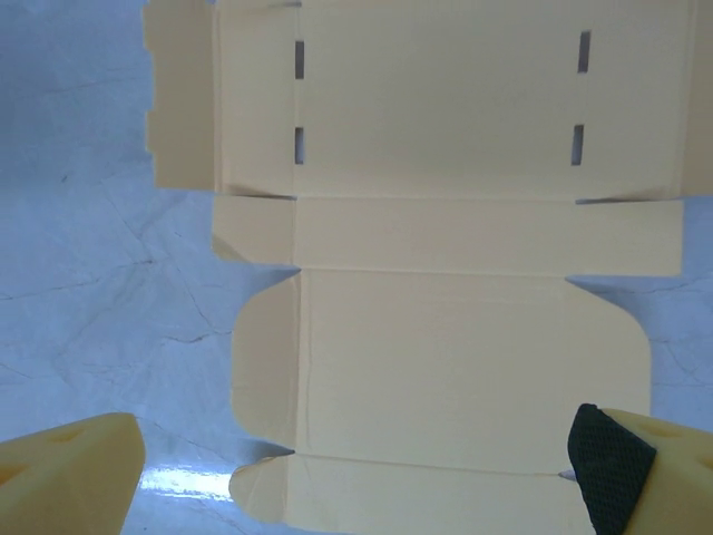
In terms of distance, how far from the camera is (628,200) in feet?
0.73

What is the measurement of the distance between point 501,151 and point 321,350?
0.14m

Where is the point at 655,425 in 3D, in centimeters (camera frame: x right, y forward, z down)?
(5.6, 7.9, 2.9)

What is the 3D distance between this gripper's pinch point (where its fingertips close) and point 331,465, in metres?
0.16

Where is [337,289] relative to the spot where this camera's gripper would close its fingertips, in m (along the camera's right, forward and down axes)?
(-0.009, 0.148, -0.024)

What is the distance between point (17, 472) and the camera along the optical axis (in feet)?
0.22

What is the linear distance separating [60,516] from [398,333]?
182 mm

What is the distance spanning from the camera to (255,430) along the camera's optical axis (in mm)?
246

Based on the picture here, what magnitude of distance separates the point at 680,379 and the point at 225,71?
294 mm

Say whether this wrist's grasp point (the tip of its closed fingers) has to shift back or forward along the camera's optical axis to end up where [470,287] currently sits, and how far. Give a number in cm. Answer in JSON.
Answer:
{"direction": "forward", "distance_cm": 13.9}

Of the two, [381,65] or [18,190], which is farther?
[18,190]

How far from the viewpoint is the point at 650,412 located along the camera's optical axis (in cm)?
21.9

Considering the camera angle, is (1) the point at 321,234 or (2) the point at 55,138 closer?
(1) the point at 321,234

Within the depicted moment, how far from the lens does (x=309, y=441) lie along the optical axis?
0.24 metres

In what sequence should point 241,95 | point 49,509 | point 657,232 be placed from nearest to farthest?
point 49,509
point 657,232
point 241,95

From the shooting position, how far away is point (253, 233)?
24.8 cm

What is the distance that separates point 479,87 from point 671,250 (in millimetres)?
128

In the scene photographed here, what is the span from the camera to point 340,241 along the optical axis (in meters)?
0.24

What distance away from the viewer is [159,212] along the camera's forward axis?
256 mm

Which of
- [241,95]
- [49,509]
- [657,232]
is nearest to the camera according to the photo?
[49,509]

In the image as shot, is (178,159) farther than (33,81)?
No

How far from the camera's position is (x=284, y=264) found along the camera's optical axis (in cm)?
24.5

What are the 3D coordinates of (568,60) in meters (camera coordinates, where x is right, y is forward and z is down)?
(0.114, 0.227, -0.109)

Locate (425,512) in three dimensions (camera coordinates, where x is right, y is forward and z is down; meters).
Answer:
(0.039, 0.232, 0.130)

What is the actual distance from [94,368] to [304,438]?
0.13 meters

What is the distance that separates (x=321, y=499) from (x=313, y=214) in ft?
0.52

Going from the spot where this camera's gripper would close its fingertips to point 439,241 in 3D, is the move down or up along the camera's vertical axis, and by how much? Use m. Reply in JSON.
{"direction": "up", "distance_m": 0.050}
